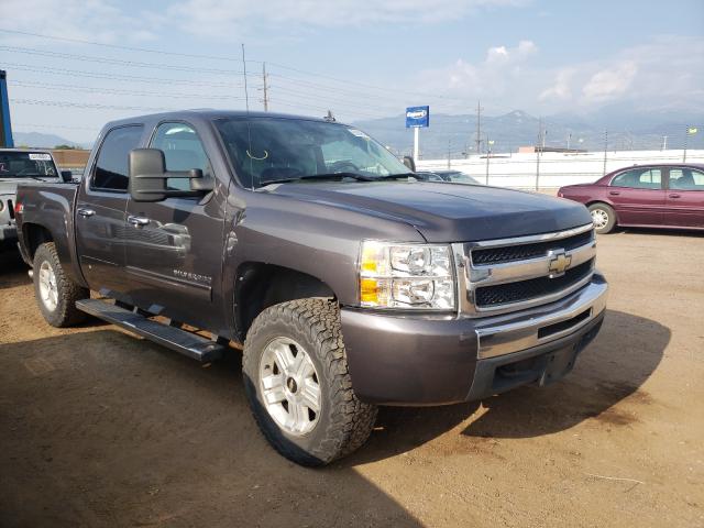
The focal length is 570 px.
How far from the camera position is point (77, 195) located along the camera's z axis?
15.7 feet

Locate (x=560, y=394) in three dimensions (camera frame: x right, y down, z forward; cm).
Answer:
(142, 89, 384)

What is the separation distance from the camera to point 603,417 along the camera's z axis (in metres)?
3.49

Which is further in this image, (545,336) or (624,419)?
(624,419)

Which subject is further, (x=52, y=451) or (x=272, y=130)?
(x=272, y=130)

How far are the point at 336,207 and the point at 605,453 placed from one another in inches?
77.6

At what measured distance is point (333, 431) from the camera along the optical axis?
109 inches

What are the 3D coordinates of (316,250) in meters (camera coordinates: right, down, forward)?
(-0.17, -0.07, 2.74)

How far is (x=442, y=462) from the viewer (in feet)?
9.85

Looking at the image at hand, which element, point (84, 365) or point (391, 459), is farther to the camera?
point (84, 365)

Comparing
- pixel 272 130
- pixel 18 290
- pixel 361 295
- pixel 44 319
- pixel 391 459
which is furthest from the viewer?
pixel 18 290

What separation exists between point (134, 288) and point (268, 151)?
1.52 metres

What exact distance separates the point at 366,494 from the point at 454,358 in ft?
2.73

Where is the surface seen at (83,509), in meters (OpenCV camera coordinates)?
(-1.25, 1.14, 2.62)

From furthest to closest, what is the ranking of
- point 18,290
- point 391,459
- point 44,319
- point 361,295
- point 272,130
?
1. point 18,290
2. point 44,319
3. point 272,130
4. point 391,459
5. point 361,295

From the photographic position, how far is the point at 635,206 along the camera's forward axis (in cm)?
1173

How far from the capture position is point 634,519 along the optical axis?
2502 mm

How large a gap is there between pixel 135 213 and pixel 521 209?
8.68 ft

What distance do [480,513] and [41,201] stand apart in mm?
4704

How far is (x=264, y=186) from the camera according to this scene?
334 cm

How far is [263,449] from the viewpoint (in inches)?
125

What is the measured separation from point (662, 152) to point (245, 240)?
44.7 meters

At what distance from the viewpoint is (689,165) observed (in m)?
11.3
